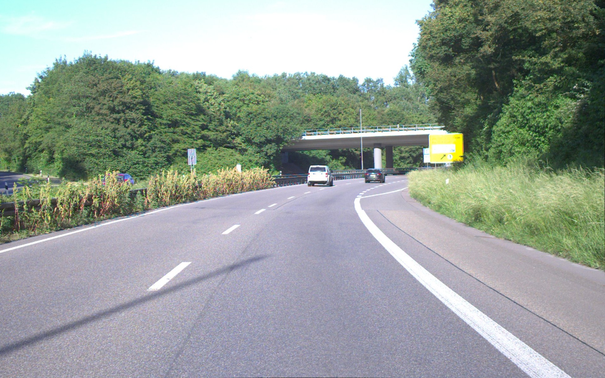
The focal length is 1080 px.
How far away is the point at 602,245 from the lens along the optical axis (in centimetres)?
1764

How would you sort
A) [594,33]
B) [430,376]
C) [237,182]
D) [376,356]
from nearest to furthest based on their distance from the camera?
[430,376]
[376,356]
[594,33]
[237,182]

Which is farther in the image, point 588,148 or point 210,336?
point 588,148

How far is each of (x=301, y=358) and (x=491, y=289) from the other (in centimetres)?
568

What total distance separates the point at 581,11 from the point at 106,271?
84.1ft

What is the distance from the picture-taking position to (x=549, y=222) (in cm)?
2127

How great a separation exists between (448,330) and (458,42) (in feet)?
158

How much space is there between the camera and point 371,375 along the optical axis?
8.08 m

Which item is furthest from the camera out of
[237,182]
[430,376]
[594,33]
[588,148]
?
[237,182]

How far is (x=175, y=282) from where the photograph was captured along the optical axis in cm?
1448

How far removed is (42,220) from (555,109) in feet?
72.4

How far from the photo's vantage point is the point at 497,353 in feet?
29.8

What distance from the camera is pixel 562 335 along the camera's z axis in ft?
33.4

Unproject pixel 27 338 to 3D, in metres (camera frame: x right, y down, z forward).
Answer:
(-2.47, 1.38, 9.78)

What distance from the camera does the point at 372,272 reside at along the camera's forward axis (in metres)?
15.9

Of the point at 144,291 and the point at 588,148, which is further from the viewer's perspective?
the point at 588,148

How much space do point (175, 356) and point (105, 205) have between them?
23.6 metres

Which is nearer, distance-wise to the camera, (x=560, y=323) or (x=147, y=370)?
(x=147, y=370)

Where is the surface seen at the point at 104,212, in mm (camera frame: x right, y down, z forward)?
(-5827, 817, 32160)

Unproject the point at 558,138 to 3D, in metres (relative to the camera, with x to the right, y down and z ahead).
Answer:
(9.70, -1.75, 40.59)

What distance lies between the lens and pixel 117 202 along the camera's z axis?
107 ft

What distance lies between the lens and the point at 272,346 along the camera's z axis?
9.38 meters

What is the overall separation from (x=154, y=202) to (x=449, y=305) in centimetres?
2864
